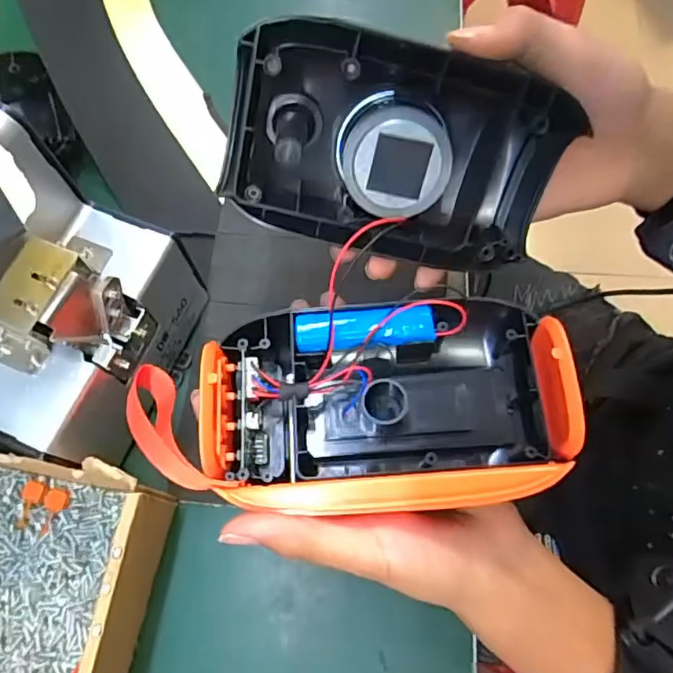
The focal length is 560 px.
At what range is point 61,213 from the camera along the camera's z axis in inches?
11.69

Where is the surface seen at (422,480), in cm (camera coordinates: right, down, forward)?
(3.6, 6.1, 23.7)

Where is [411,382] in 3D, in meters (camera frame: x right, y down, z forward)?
(0.039, 0.024, 0.287)

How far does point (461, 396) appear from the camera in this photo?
0.931ft

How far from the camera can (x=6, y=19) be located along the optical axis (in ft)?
1.283

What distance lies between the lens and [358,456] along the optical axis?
0.279 meters

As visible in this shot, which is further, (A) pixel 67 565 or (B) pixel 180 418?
(B) pixel 180 418

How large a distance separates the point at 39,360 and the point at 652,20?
1761 mm

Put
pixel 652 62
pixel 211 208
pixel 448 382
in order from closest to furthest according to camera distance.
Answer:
1. pixel 448 382
2. pixel 211 208
3. pixel 652 62

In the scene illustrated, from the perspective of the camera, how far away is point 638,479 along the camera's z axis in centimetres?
37.7

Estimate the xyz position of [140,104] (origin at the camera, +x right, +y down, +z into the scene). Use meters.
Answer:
(-0.146, -0.174, 0.415)

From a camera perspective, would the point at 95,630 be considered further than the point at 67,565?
No

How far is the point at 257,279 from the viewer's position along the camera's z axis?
37.0 cm

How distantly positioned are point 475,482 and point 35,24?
41.1 cm

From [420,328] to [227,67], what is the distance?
297 millimetres

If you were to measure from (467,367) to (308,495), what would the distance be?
4.47 inches

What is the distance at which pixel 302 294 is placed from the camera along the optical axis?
0.368 meters

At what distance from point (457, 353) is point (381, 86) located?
0.139m

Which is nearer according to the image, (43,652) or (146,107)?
(43,652)

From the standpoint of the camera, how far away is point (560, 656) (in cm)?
25.5

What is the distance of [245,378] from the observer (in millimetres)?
260

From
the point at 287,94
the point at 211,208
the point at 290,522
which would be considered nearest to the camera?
the point at 290,522

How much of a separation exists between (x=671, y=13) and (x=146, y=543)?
180.3cm
